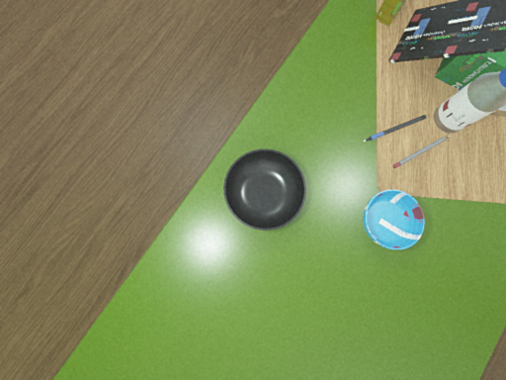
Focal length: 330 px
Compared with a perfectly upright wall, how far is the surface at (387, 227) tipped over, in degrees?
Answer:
90 degrees
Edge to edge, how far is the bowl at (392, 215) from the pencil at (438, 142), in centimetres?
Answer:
4.9 cm
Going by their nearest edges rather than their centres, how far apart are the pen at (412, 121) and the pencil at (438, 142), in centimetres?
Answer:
4.1 cm
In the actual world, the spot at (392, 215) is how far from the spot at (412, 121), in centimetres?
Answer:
16.4 cm
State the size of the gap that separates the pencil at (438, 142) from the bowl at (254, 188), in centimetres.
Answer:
15.8 cm
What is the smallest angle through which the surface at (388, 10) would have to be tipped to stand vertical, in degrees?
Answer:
0 degrees
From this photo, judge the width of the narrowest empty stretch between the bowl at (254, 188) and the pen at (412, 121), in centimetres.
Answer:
12.9 cm
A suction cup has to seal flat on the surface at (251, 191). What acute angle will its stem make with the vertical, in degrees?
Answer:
0 degrees
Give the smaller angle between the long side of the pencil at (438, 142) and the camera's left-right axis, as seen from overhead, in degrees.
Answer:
29 degrees
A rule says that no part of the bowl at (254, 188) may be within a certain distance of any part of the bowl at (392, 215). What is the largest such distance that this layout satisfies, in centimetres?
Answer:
9.2 cm
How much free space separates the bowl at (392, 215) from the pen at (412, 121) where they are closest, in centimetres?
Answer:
9.3 cm
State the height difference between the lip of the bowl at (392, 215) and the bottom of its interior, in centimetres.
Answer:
2.9 cm
